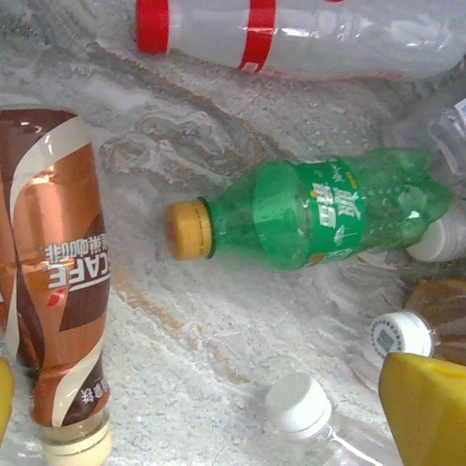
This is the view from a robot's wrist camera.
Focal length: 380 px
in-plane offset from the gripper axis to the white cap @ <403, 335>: Right by 12 centimetres, down by 7 centimetres.
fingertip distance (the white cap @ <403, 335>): 17 centimetres.
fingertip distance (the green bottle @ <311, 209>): 12 centimetres.
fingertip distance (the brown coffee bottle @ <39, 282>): 9 centimetres.
